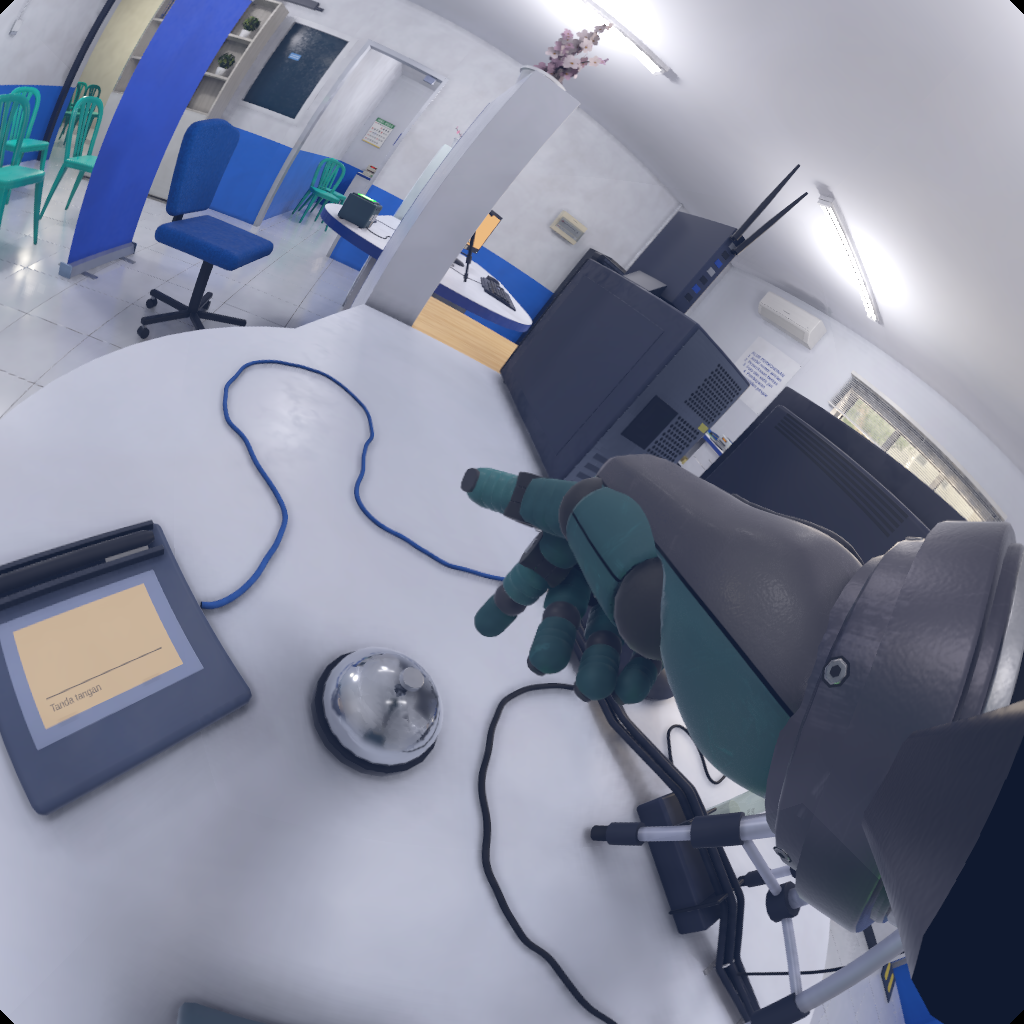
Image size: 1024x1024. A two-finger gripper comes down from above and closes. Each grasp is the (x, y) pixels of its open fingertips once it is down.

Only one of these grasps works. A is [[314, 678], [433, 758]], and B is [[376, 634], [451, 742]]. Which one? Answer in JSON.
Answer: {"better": "A", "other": "slips"}

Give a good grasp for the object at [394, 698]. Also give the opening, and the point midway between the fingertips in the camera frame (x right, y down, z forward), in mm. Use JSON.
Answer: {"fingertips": [[341, 650], [425, 763]], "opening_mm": 90, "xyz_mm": [-81, 122, 241]}

